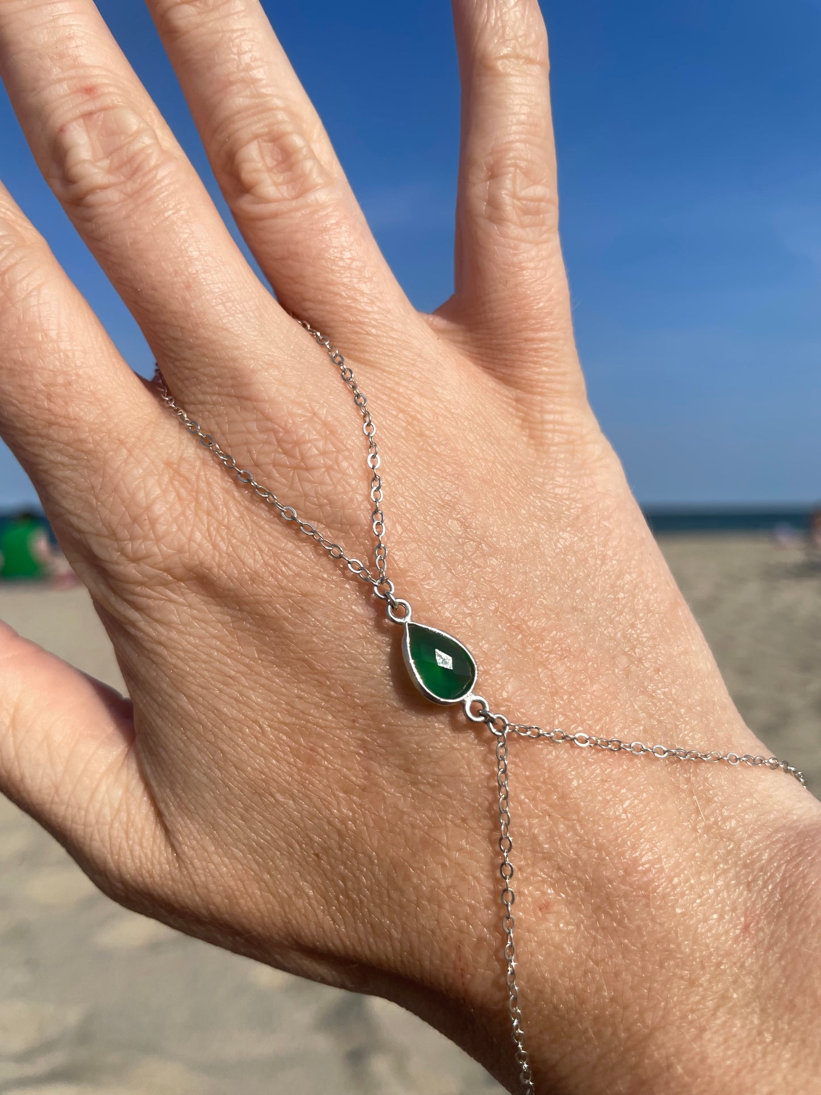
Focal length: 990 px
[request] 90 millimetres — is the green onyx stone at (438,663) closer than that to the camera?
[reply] no
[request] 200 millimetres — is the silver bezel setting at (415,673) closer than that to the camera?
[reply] yes
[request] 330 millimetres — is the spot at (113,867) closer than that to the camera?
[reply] yes
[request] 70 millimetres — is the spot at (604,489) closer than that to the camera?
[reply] no
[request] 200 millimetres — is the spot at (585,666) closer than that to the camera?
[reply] yes
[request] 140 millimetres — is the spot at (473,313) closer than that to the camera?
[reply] no
